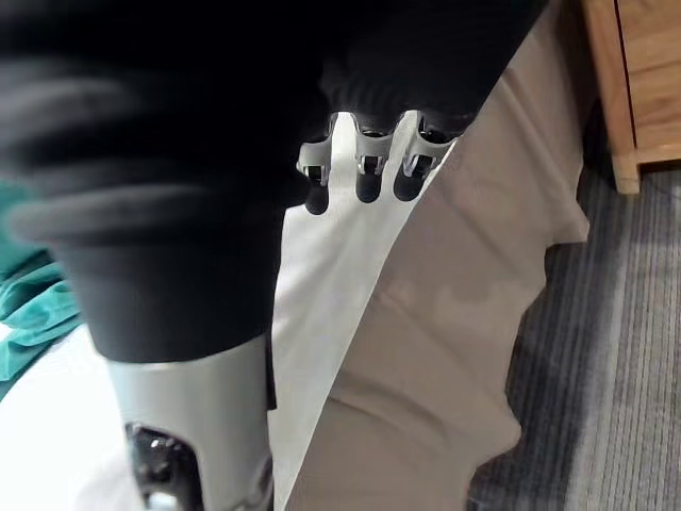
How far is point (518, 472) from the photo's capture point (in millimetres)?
490

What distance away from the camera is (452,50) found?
7.0 cm

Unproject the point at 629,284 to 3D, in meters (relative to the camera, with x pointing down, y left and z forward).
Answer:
(0.029, -0.506, 0.548)

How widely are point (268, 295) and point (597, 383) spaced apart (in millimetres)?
644

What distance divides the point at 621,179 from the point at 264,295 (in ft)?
2.55

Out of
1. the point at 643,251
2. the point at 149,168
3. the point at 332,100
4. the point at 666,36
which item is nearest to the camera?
the point at 149,168

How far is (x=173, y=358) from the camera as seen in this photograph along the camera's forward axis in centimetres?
5.8

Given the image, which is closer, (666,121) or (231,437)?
(231,437)

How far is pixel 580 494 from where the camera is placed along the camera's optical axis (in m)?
0.46

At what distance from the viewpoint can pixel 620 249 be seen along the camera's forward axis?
1.860 ft

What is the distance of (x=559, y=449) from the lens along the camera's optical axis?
19.20 inches

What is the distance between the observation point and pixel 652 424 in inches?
18.55

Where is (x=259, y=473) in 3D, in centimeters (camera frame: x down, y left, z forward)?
(4.4, 1.6, 6.9)

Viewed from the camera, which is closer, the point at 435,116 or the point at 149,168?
the point at 149,168

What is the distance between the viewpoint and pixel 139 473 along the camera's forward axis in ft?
0.20

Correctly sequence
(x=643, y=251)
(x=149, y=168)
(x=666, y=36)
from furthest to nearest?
1. (x=643, y=251)
2. (x=666, y=36)
3. (x=149, y=168)

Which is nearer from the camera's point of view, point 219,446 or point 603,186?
point 219,446

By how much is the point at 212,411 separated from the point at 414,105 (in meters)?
0.09

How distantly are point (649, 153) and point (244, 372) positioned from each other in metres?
0.76

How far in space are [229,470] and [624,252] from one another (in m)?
0.73

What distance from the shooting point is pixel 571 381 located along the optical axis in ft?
1.71

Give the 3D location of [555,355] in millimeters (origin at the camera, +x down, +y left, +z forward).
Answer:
(147, -376, 544)

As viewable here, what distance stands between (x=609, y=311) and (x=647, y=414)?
0.531 feet
